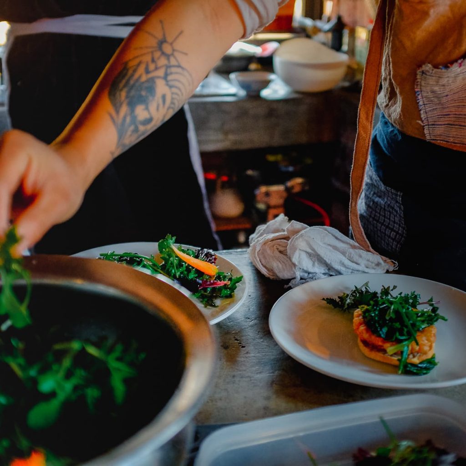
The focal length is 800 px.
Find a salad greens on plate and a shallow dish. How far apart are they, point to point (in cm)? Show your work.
Salad greens on plate: pixel (185, 269), depth ≈ 119.7 cm
Shallow dish: pixel (154, 251), depth ≈ 128.6 cm
Difference across the image ≈ 6.0 cm
Depth difference = 128.6 − 119.7 = 8.9 cm
Total distance = √(difference across the image² + depth difference²) = √(6.0² + 8.9²) = 10.7 cm
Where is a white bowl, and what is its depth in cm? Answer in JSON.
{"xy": [309, 65], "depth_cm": 241.6}
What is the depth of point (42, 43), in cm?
159.8
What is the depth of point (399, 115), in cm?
122.1
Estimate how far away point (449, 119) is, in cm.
115.5
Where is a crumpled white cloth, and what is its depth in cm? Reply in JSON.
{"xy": [309, 253], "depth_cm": 118.8}
